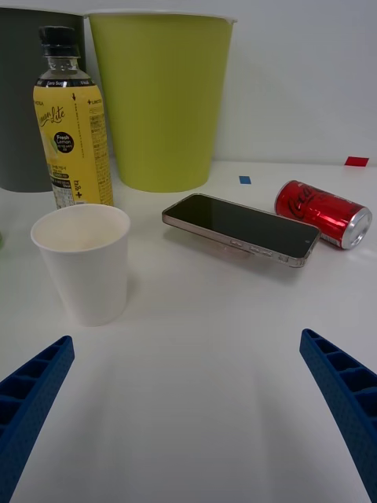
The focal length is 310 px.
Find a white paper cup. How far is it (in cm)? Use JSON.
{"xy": [86, 257], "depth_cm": 20.5}
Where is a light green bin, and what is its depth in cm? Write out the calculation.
Position in the image: (162, 91)
Edges: (145, 189), (162, 11)
Span in the image = √((162 - 145)² + (189 - 11)²) = 179 px
True span ≈ 22.9 cm
Distance from the camera = focal length · true span / span in the image = 310 · 22.9 / 179 = 39.7 cm
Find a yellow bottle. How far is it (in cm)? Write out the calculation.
Position in the image: (70, 114)
Edges: (37, 120), (103, 112)
Span in the image = √((103 - 37)² + (120 - 112)²) = 66 px
True span ≈ 6.1 cm
Distance from the camera = focal length · true span / span in the image = 310 · 6.1 / 66 = 28.7 cm
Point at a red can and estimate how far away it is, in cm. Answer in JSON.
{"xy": [345, 224], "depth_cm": 34.0}
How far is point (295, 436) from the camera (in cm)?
18.8
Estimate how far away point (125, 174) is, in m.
0.497
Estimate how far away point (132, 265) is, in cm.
32.8
